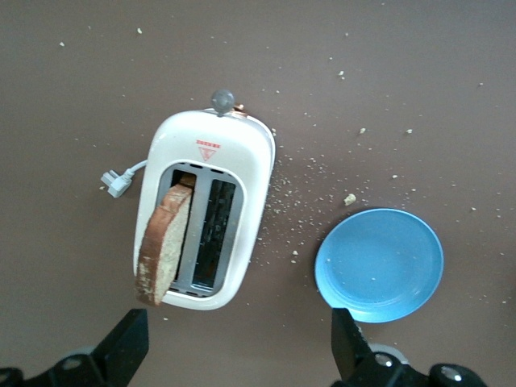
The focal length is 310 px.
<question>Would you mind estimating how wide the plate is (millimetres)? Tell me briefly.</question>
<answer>Probably around 196 millimetres.</answer>
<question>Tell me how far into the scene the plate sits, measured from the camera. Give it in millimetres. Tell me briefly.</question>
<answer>Somewhere near 502 millimetres.</answer>
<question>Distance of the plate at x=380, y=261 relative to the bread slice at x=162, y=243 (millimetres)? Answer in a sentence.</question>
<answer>I get 370 millimetres.</answer>
